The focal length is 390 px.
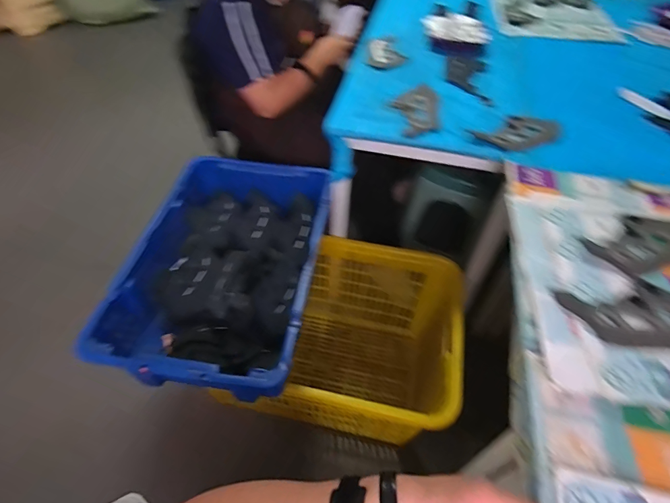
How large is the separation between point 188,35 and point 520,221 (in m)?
1.149

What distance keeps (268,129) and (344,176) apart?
652mm

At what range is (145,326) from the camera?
94.0cm

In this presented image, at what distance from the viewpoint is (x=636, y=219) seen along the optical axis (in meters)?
0.720

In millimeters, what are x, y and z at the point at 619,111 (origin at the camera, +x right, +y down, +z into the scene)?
(750, -370, 1053)

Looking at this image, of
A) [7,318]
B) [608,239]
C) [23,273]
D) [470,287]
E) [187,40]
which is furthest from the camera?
[23,273]

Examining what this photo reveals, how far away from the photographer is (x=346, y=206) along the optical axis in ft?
3.741

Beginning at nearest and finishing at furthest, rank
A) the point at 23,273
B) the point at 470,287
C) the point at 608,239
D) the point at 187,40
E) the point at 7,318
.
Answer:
1. the point at 608,239
2. the point at 470,287
3. the point at 187,40
4. the point at 7,318
5. the point at 23,273

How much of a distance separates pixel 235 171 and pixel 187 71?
18.95 inches

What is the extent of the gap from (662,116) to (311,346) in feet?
3.989

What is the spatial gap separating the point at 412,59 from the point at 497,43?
28.2 centimetres

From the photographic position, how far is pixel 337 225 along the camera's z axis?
1.187m

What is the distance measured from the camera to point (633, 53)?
4.173ft

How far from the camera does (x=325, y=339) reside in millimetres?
1424

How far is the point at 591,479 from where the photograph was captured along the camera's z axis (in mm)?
452

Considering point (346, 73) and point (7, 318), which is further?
point (7, 318)

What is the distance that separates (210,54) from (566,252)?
4.031 ft

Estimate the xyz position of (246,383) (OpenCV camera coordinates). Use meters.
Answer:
(-0.170, 0.253, 0.739)

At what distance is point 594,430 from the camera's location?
49.1 centimetres

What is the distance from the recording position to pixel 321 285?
138.3 centimetres

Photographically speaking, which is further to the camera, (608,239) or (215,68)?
(215,68)

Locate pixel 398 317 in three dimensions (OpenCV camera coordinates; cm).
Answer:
(22.8, 23.8, 140.1)

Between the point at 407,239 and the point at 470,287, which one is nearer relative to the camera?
the point at 470,287
